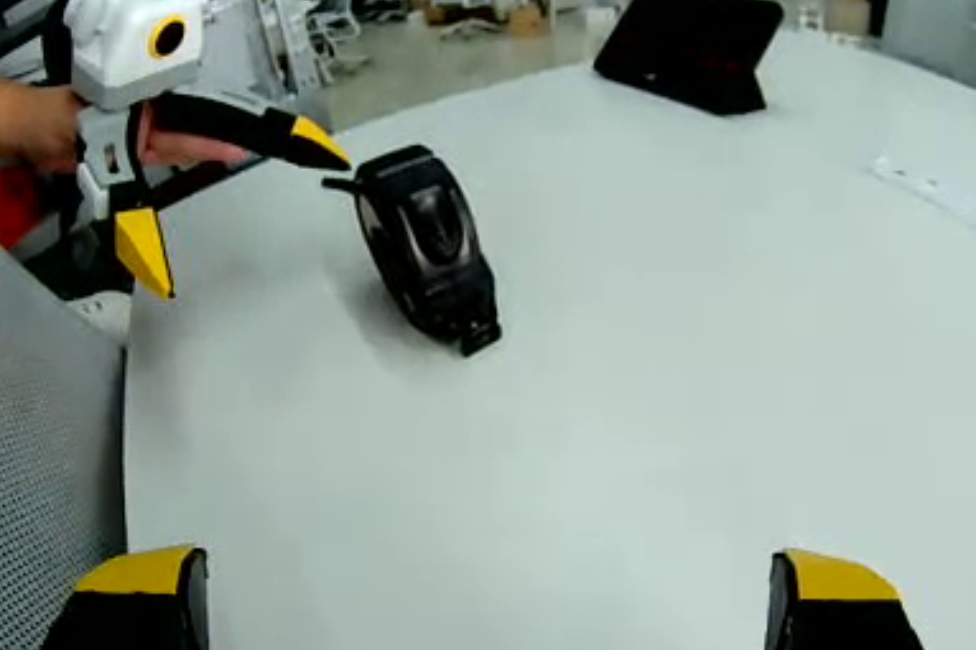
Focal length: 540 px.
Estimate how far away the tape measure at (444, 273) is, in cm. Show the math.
True size ≈ 11.0 cm
Opposite edges: (375, 158), (488, 346)
Size in the image = √((488 - 375)² + (346 - 158)²) = 219 px
Distance from the camera = focal length × true size / size in the image = 540 × 11.0 / 219 = 27.1 cm
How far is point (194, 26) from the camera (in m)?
0.253
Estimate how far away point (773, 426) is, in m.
0.202
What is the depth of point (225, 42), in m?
1.033
